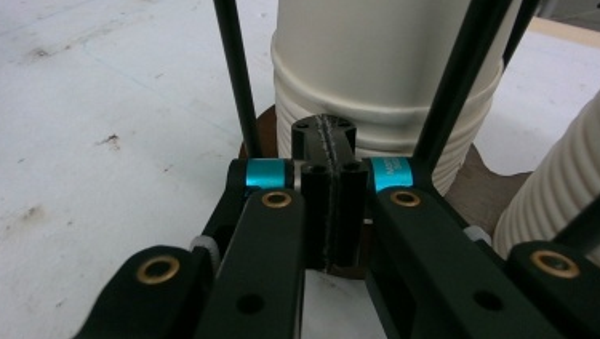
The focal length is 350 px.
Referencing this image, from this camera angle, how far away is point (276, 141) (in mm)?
162

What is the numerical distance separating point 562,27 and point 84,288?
329 mm

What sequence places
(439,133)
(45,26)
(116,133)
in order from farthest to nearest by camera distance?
(45,26) > (116,133) > (439,133)

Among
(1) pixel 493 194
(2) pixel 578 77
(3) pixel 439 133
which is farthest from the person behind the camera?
(2) pixel 578 77

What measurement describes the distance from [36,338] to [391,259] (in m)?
0.121

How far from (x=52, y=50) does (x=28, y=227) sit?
0.158 meters

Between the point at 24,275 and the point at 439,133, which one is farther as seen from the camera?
the point at 24,275

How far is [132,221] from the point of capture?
14.4cm

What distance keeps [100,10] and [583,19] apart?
192.9cm

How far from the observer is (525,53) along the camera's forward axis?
0.743 ft

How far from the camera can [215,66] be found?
223mm

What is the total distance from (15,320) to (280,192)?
0.383 ft

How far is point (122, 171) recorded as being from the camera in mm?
163

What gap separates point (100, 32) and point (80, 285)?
0.680 feet

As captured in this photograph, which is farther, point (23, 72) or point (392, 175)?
point (23, 72)

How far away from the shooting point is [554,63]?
22.0cm

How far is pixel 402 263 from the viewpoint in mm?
59

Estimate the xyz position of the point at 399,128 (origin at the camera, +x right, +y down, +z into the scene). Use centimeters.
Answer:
(2.7, -1.1, 9.5)

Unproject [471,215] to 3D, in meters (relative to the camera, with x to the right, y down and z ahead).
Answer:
(0.073, 0.019, 0.150)

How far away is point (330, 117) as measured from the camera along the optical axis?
0.096m

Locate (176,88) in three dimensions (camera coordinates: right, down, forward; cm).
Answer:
(-7.5, -4.9, 20.7)

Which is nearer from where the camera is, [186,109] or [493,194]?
[493,194]

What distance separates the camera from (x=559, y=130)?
18.3 cm
